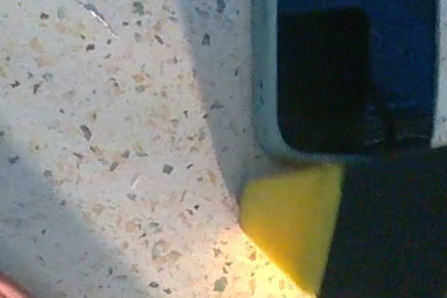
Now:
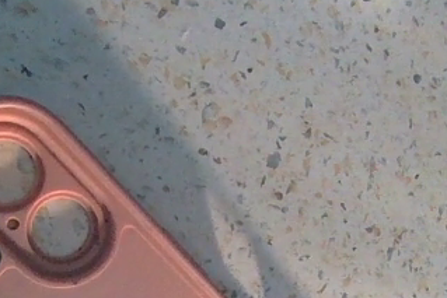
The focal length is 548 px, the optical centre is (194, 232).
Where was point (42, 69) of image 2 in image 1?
[4, 229]
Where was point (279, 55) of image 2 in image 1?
[224, 189]
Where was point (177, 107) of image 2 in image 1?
[128, 247]
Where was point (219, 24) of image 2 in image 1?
[167, 170]
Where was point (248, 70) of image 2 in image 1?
[195, 207]
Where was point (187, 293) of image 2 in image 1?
out of view
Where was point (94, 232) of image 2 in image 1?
out of view
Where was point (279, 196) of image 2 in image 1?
out of view
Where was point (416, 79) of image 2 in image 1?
hidden
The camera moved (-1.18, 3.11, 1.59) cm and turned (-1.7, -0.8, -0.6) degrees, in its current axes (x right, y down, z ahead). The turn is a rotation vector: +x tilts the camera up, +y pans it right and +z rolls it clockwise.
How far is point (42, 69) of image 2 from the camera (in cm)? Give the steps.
Same point in image 1: (4, 229)
Lens distortion: small
With the camera's turn undone = (4, 229) rotated by (1.7, 0.8, 0.6) degrees = (13, 211)
Disparity in y = 211 - 69 = 142 px
Pixels from centre = 211 - 232 = -21 px
Depth = (focal length · move down - pixels from centre · move ahead) / disparity = (548 · 3.11 - (-21) · 1.59) / 142 = (1704.28 - (-33.39)) / 142 = 1737.67 / 142 = 12.2 cm
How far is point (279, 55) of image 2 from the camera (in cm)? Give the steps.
Same point in image 1: (224, 189)
Lens distortion: small
With the camera's turn undone = (224, 189) rotated by (1.7, 0.8, 0.6) degrees = (232, 173)
Disparity in y = 173 - 55 = 118 px
Pixels from centre = 173 - 232 = -59 px
Depth = (focal length · move down - pixels from centre · move ahead) / disparity = (548 · 3.11 - (-59) · 1.59) / 118 = (1704.28 - (-93.81)) / 118 = 1798.09 / 118 = 15.2 cm
